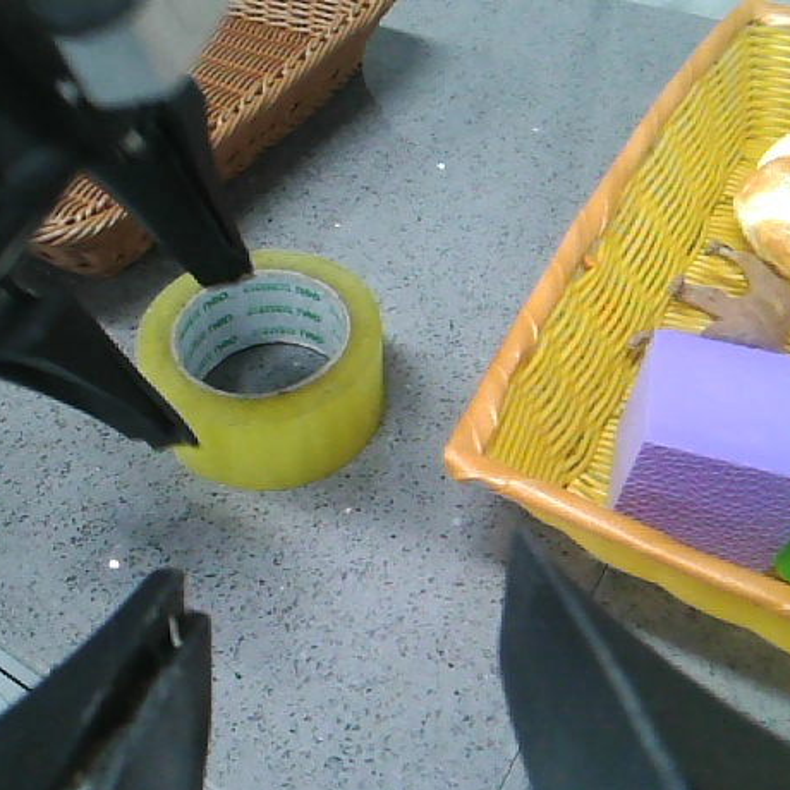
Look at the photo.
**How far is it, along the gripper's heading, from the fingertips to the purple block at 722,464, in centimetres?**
16.2 centimetres

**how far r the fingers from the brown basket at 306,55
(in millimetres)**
449 millimetres

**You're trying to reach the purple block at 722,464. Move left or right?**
right

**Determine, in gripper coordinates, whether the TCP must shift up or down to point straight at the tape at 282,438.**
down

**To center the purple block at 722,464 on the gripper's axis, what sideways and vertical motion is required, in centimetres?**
right by 12.6 centimetres and down by 5.2 centimetres

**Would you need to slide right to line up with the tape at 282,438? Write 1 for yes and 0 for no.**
0

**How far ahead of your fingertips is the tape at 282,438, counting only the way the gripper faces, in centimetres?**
22.7 centimetres

